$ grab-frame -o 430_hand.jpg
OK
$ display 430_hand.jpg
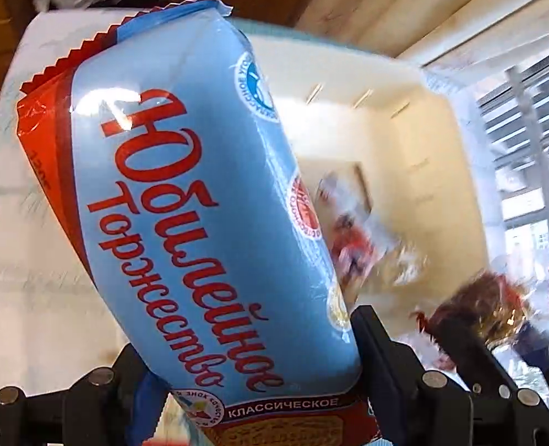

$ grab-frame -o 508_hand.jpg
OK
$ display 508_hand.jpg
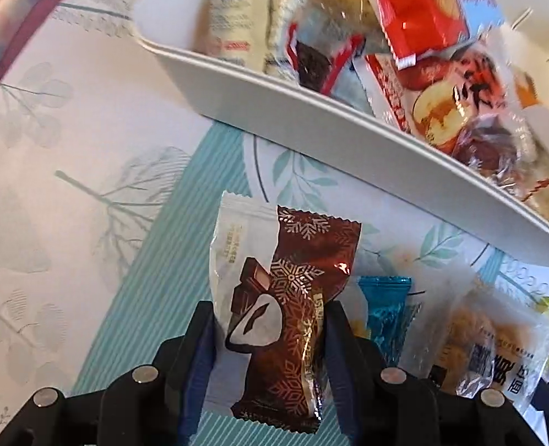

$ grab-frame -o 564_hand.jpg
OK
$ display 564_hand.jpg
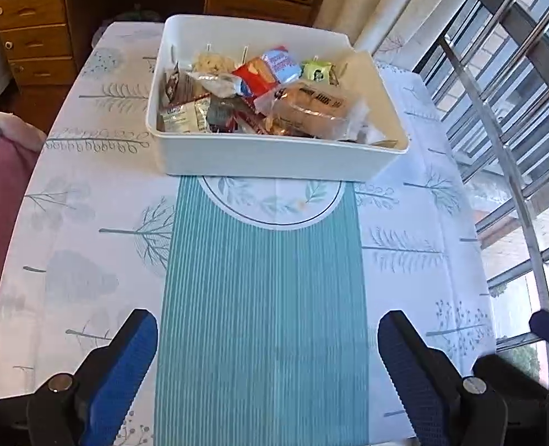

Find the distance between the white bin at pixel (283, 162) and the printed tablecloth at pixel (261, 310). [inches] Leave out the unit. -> 6.7
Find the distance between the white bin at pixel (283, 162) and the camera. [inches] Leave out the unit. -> 15.4
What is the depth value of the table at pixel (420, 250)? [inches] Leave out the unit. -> 17.3
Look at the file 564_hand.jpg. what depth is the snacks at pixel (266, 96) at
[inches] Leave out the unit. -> 14.6
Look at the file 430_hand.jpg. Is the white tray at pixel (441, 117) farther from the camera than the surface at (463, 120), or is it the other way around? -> surface at (463, 120)
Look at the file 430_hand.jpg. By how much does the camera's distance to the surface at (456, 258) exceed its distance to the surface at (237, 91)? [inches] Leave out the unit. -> 9.7
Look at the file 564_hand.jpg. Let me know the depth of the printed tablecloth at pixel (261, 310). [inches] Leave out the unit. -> 13.9
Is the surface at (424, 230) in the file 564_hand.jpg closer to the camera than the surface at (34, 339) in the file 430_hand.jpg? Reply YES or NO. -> NO
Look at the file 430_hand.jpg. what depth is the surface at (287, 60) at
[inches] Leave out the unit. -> 10.6
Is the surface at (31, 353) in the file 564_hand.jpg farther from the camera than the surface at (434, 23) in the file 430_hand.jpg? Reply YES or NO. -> NO
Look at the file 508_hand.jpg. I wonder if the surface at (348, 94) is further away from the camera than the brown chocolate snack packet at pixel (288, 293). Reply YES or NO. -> YES
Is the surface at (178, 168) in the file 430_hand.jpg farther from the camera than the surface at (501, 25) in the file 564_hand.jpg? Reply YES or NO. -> NO
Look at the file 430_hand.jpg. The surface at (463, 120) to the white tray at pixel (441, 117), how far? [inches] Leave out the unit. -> 6.8
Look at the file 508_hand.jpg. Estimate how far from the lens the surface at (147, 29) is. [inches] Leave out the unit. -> 5.5
